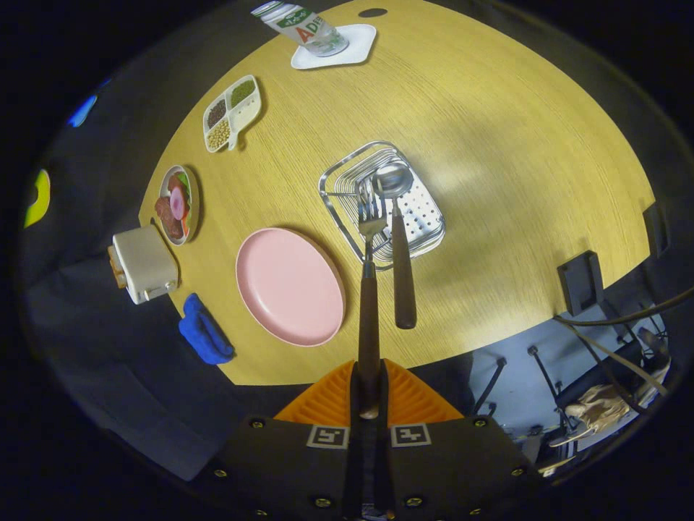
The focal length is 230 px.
What's the z-distance of the spot at pixel <434, 106> from the camera? A rough figure will do.
=> 20 cm
I need to know which is nearer the camera, the spot at pixel <439, 180> or the pink plate at pixel <290, 286>.
=> The spot at pixel <439, 180>
What is the depth value of the spot at pixel <525, 352>? A rough figure will do.
=> 81 cm
